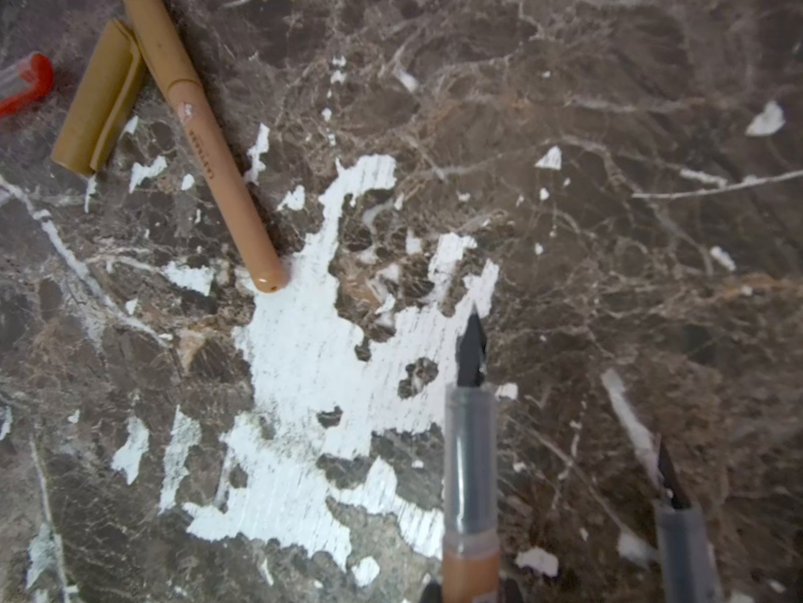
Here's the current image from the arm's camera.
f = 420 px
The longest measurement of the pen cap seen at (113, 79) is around 5.5 centimeters.
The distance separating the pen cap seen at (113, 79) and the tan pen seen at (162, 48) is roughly 3.2 centimeters.
